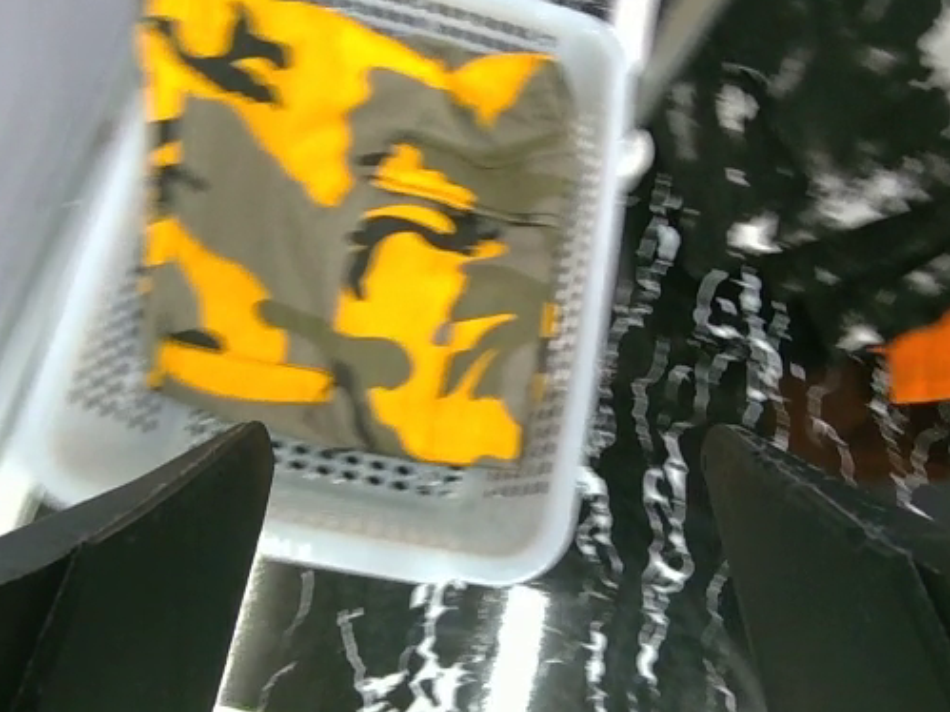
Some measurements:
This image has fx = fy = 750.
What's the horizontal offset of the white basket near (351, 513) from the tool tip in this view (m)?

0.081 m to the left.

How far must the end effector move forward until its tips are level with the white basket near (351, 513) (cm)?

10.6 cm.

